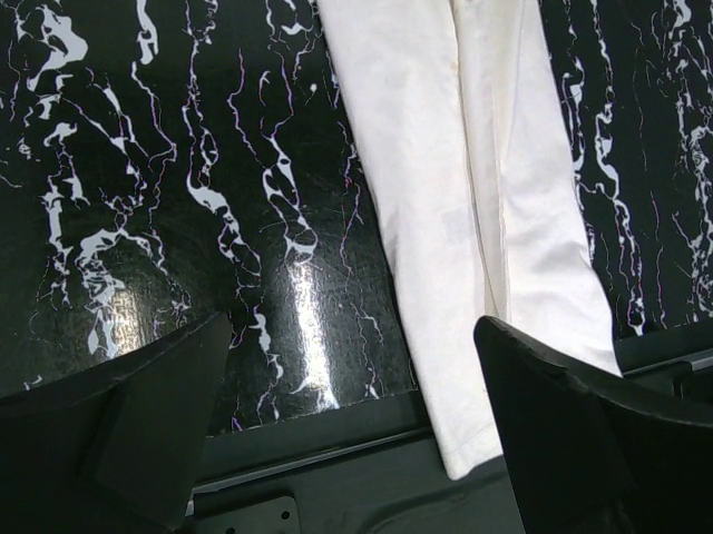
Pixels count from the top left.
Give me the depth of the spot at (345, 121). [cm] 35.4 cm
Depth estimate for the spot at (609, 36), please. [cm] 44.4 cm
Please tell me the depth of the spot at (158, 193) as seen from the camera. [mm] 309 mm
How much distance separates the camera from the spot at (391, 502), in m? 0.357 m
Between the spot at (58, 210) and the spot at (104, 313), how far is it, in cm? 7.5 cm
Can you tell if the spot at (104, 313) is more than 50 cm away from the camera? No
